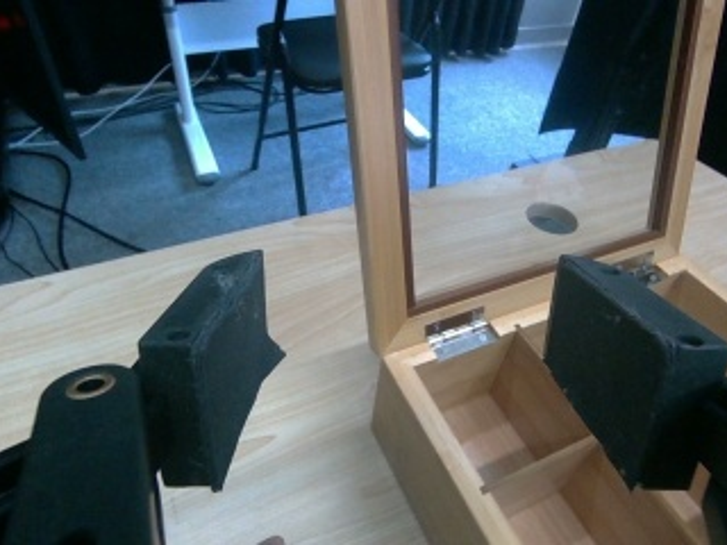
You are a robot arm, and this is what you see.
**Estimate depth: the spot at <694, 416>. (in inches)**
The depth is 2.7 inches.

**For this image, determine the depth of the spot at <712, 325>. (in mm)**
Approximately 306 millimeters.

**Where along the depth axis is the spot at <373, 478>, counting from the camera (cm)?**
I'd say 28.3 centimeters.

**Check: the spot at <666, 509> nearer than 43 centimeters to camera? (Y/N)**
Y

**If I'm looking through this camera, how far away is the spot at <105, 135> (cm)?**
It's roughly 164.5 centimeters from the lens.

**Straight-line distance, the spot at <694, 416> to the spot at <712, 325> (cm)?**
I get 29.3 centimeters.

